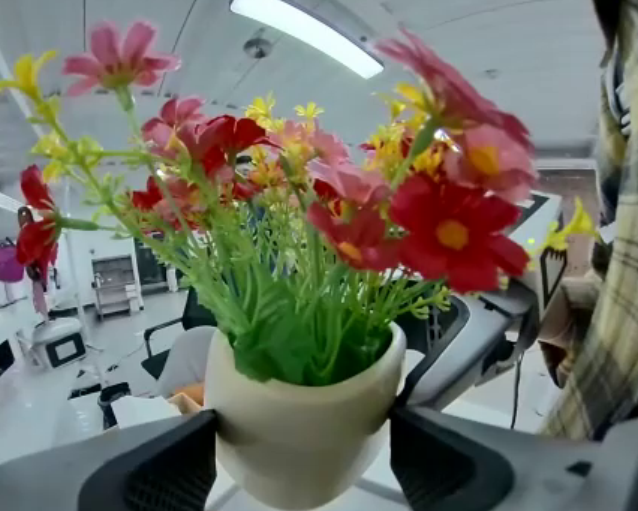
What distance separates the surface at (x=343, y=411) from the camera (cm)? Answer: 5.8 centimeters
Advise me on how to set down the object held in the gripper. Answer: Keep it upright and lower it gently onto a flat surface before opening the jaws.
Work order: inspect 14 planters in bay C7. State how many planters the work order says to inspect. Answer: The work order says to inspect 14 planters.
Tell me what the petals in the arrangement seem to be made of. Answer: The petals look like artificial ones made of fabric.
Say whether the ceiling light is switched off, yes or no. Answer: No, it's lit.
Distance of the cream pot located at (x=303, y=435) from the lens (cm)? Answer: 5.5 centimeters
